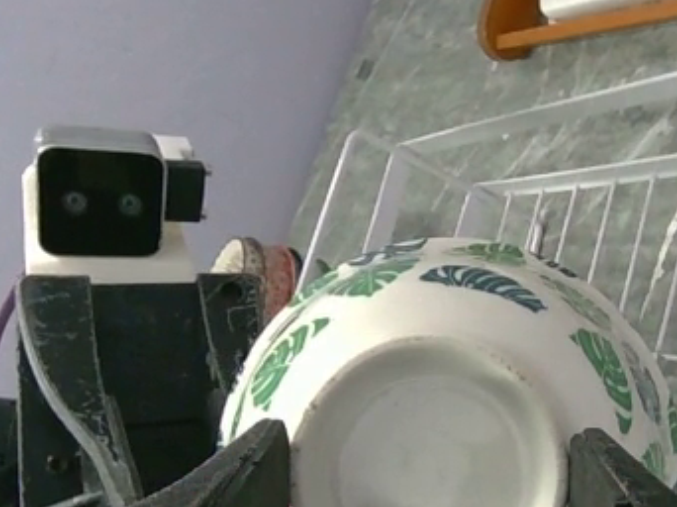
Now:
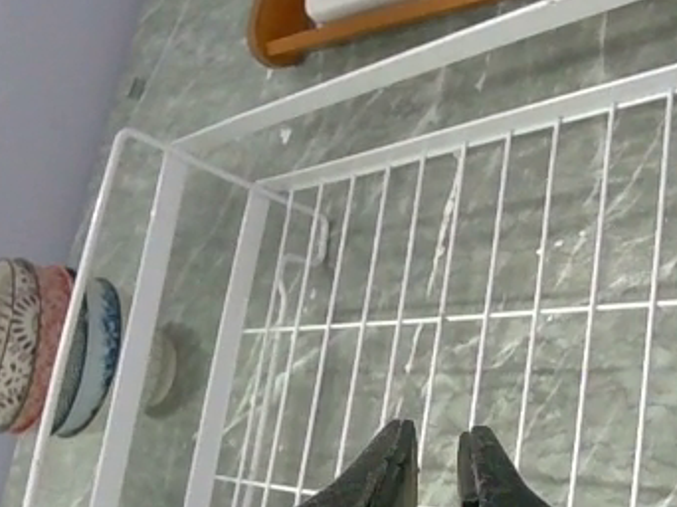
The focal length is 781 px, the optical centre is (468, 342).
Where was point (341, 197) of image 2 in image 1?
[559, 203]
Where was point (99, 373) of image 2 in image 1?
hidden
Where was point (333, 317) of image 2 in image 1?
hidden
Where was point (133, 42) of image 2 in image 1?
[366, 23]
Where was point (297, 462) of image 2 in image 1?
hidden
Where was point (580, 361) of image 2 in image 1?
out of view
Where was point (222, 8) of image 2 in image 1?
out of view
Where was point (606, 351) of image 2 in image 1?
out of view
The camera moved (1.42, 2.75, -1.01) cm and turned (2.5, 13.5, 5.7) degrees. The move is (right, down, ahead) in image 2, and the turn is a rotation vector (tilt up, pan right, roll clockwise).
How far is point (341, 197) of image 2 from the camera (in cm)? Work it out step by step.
In image 1: (559, 203)
Lens distortion: small
With the camera's turn undone = (559, 203) rotated by (-2.5, -13.5, -5.7) degrees = (362, 239)
Disparity in y = 239 - 197 = 42 px
Pixels from centre = 239 - 342 = -103 px
Depth = (focal length * move down - pixels from centre * move ahead) / disparity = (781 * 2.75 - (-103) * (-1.01)) / 42 = (2147.75 - 104.03) / 42 = 2043.72 / 42 = 48.7 cm
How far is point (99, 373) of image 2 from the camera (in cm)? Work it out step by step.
In image 1: hidden, so can't triangulate
Estimated depth ≈ 50.8 cm
